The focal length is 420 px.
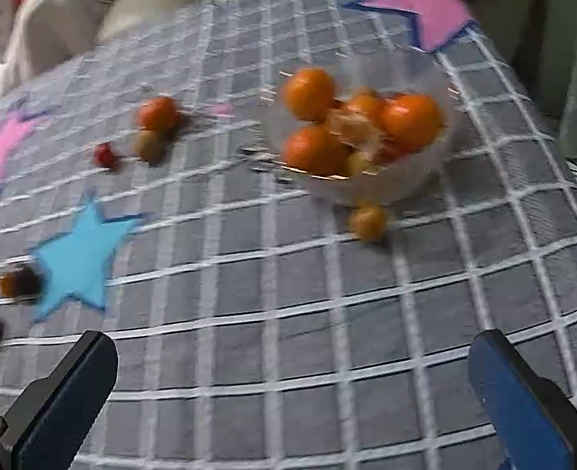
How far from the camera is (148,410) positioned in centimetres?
22.7

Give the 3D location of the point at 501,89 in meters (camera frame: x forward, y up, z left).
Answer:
(0.277, 0.110, -0.163)

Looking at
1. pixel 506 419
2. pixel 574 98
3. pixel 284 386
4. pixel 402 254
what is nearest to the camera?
pixel 506 419

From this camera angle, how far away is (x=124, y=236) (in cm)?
31.1

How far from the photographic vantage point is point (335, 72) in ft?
0.92

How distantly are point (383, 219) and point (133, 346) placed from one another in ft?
0.58

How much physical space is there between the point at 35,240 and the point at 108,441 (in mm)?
217

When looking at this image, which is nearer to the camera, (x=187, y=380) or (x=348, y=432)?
(x=348, y=432)

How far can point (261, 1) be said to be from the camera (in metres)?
0.46

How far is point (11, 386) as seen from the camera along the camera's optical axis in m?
0.26

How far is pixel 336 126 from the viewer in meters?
0.24

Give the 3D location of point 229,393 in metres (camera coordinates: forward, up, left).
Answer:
(0.221, -0.088, 0.033)

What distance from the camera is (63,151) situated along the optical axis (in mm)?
414

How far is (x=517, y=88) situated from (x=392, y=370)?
0.23m

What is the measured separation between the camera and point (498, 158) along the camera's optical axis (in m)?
0.25

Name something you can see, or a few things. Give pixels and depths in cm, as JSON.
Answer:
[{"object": "checked tablecloth", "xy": [370, 295], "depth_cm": 23.0}, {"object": "small orange fruit", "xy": [367, 220], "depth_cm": 23.7}]

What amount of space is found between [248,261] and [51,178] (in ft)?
0.89

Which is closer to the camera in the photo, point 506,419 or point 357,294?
point 506,419
